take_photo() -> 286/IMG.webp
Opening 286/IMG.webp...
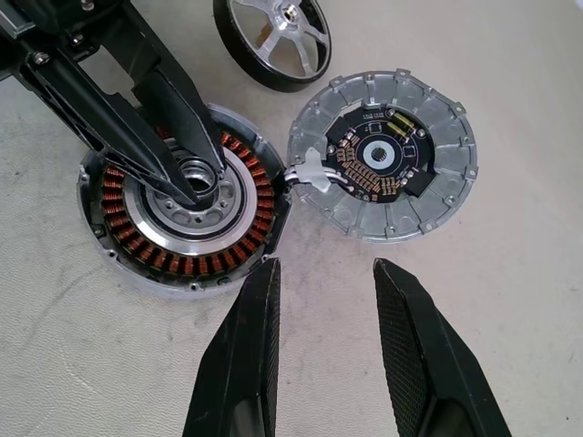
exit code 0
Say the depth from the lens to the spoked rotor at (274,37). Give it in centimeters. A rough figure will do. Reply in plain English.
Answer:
Its depth is about 21 cm.
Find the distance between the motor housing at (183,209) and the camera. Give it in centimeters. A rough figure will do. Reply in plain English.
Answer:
That's 15 cm.
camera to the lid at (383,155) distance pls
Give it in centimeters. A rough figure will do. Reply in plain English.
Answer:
Around 18 cm.
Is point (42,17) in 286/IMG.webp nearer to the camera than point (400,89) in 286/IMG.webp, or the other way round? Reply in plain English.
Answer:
point (42,17) in 286/IMG.webp
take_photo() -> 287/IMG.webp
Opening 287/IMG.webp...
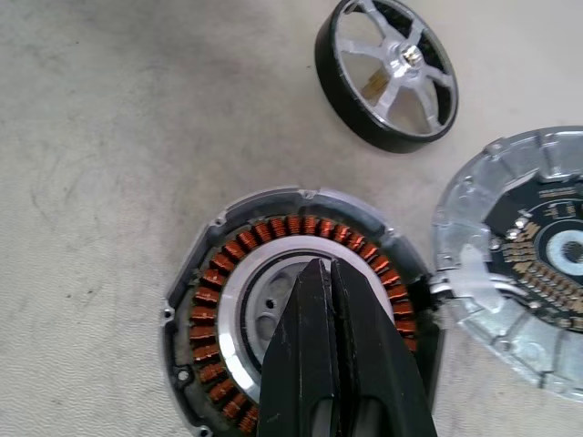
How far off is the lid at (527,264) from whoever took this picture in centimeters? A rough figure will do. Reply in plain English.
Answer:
Somewhere near 12 cm.
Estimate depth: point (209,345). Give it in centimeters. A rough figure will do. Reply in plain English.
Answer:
Point (209,345) sits about 11 cm away.
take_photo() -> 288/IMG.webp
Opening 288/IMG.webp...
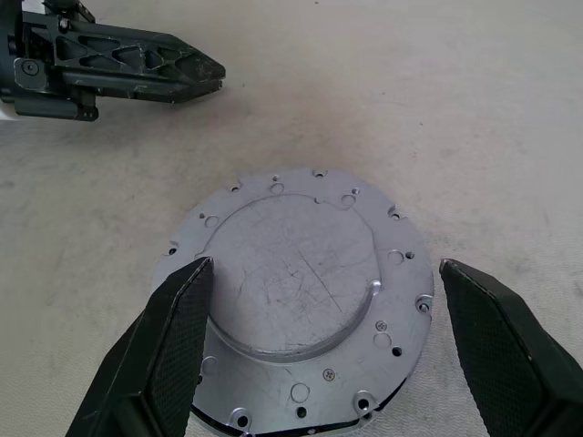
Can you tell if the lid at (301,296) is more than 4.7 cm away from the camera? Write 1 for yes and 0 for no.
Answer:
1
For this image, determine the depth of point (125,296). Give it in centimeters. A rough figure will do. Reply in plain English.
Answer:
Its depth is about 16 cm.
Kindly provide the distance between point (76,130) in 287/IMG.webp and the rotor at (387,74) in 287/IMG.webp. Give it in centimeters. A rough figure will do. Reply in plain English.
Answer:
It comes to 14 cm.
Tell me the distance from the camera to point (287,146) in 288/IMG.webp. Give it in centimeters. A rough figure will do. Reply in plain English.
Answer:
Somewhere near 20 cm.
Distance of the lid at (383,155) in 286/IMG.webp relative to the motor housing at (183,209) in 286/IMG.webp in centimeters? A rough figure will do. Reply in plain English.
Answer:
About 10 cm apart.
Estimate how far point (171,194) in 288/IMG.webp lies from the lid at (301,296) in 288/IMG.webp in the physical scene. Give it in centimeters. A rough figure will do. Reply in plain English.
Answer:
They're about 11 cm apart.
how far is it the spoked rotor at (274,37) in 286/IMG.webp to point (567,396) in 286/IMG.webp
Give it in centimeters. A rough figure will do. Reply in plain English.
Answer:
About 30 cm apart.
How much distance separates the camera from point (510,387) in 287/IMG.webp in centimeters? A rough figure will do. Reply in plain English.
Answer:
14 cm from the camera.
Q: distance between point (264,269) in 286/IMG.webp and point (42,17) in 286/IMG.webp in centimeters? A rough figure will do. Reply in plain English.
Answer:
10 cm or so.
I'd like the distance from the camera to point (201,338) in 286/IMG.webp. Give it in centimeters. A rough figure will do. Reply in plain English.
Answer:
The depth is 16 cm.
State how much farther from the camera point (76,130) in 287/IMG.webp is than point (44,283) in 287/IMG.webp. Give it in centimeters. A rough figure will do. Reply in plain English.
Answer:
About 3 cm further away.
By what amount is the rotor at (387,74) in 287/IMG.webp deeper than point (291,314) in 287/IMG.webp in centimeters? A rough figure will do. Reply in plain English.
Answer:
Roughly 9 cm farther from the camera.
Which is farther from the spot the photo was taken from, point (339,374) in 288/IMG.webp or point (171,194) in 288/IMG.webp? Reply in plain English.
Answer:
It would be point (171,194) in 288/IMG.webp.
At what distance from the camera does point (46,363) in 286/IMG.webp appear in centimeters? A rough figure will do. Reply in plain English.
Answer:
Point (46,363) in 286/IMG.webp sits about 14 cm away.
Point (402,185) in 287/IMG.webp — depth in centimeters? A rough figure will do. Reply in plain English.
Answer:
Depth: 18 cm.
